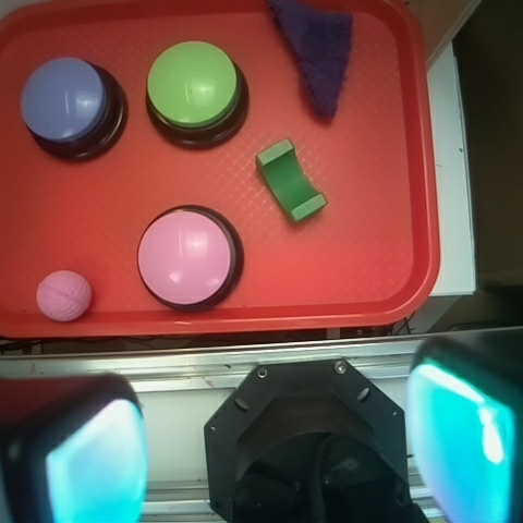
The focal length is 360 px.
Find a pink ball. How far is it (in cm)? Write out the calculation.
Position in the image: (62, 295)
Edge pixels: (36, 296), (92, 296)
Apparent size = 92 - 36 = 56 px
Actual size: about 4.1 cm
Depth = focal length * actual size / apparent size = 360 * 4.1 / 56 = 26.4 cm
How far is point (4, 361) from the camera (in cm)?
29.1
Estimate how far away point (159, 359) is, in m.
0.284
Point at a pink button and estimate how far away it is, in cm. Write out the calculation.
Position in the image: (187, 256)
Edge pixels: (137, 258), (241, 258)
Apparent size = 241 - 137 = 104 px
Actual size: about 8.0 cm
Depth = focal length * actual size / apparent size = 360 * 8.0 / 104 = 27.7 cm
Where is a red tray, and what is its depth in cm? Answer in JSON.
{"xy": [378, 287], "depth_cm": 31.0}
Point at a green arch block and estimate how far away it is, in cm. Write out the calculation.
Position in the image: (290, 182)
Edge pixels: (269, 148), (310, 216)
Apparent size = sqrt((310 - 269)^2 + (216 - 148)^2) = 79 px
Actual size: about 6.3 cm
Depth = focal length * actual size / apparent size = 360 * 6.3 / 79 = 28.7 cm
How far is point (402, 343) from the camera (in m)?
0.294
